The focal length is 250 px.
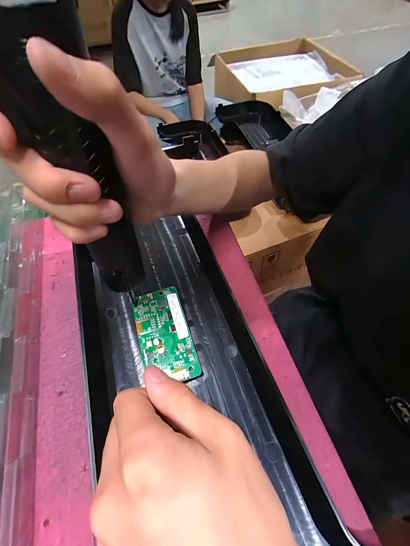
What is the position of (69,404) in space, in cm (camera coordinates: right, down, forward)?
(-11.9, 11.6, 21.6)

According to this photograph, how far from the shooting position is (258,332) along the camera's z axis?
24.3 centimetres

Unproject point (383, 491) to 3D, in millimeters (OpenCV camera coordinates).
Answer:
(235, 288, 324)

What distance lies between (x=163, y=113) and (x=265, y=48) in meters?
0.691

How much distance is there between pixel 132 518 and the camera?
0.094 meters

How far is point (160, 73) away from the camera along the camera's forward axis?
1.019 metres

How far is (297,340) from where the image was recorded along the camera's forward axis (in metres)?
0.392

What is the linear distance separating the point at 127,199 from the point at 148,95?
120.0 centimetres

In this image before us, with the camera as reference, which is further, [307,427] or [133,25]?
[133,25]

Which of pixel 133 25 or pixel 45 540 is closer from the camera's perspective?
pixel 45 540

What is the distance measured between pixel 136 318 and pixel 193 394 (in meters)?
0.126

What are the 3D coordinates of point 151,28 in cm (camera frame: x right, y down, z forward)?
(-19.6, -89.1, 89.3)

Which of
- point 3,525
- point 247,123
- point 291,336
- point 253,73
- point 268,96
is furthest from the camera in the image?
point 253,73

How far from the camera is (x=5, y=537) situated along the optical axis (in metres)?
0.161

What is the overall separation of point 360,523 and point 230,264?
0.230m

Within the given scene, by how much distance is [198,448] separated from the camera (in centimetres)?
11.2

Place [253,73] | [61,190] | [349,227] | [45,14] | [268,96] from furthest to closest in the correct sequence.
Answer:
[253,73], [268,96], [349,227], [61,190], [45,14]

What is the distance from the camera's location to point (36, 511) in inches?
7.02

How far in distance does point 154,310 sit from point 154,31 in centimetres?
113.1

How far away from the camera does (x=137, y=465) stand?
10.0 centimetres

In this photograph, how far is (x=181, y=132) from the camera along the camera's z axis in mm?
878

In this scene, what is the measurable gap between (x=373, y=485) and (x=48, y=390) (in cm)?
42.5

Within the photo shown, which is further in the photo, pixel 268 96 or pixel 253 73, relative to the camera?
pixel 253 73
